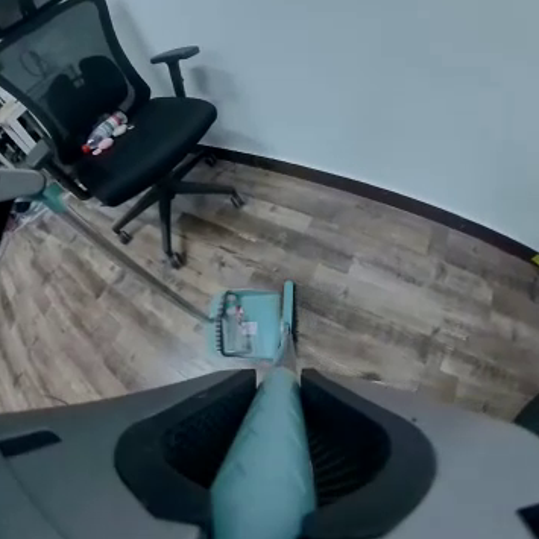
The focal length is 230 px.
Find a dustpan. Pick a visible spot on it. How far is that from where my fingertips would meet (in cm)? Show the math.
Where the fingertips would meet: at (269, 363), depth ~ 10.7 cm
Dustpan: at (249, 342), depth ~ 75.3 cm
Ahead = object depth - fingertip depth = 75.3 - 10.7 = 64.6 cm
Right of the fingertips ~ -10.8 cm
Down from the fingertips ~ 24.4 cm
Straight-line distance = sqrt(ahead**2 + right**2 + down**2) = sqrt(64.6**2 + (-10.8)**2 + 24.4**2) = 69.9 cm
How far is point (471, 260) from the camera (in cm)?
78.4
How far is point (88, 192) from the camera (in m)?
0.68
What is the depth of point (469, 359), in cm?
62.4
